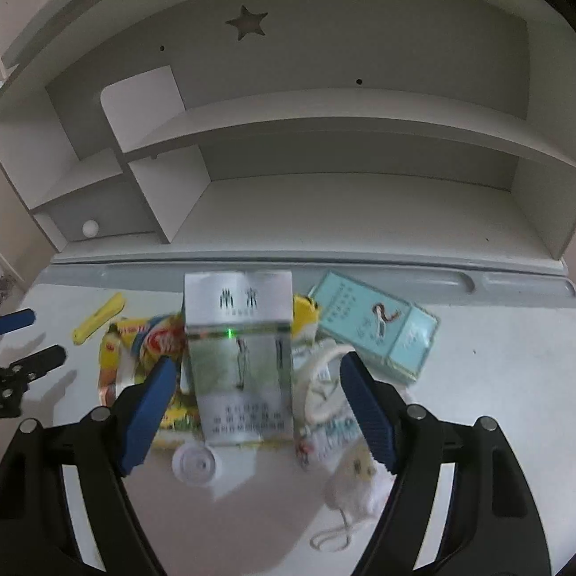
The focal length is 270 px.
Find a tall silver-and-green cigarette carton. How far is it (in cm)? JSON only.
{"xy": [239, 355], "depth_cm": 13.7}
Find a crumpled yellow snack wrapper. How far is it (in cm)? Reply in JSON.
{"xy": [133, 350], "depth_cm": 15.4}
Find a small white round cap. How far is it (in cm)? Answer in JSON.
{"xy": [197, 463], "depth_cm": 14.8}
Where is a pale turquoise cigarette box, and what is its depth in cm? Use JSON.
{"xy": [377, 328], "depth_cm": 17.5}
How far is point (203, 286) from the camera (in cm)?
13.2
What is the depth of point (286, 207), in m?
0.307
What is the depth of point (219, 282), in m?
0.133
